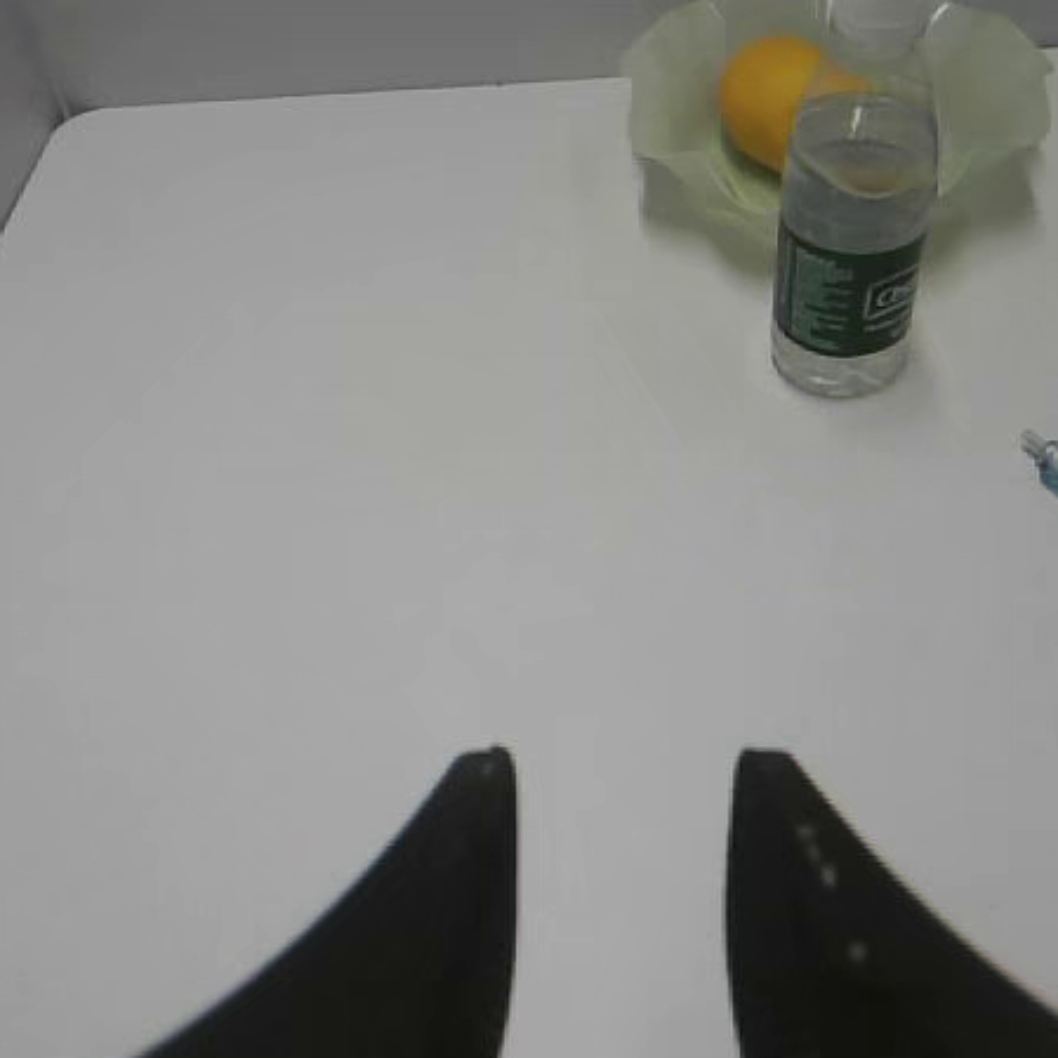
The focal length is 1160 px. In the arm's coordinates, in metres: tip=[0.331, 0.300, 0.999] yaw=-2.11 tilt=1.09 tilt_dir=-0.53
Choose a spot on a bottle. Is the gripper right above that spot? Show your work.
Bottle: pixel (849, 260)
Going straight down, the gripper lands: below the picture
Offset right in the picture ≈ 0.093 m
Offset up in the picture ≈ 0.316 m
Picture right, in the arm's axes = (cos(yaw), sin(yaw)) = (cos(-2.11), sin(-2.11)) = (-0.513, -0.858)
Picture up, in the arm's axes = (-sin(yaw), cos(yaw)) = (0.858, -0.513)
Move = offset right × picture right + offset up × picture up = 0.093 × (-0.513, -0.858) + 0.316 × (0.858, -0.513) = (0.223, -0.242) m
New position = tip + move = (0.331, 0.300) + (0.223, -0.242) = (0.554, 0.058) m
Length of the move = √(0.223² + (-0.242)²) = 0.329 m
Lined up (within 0.02 m)? 0.329 ≥ 0.02, so no
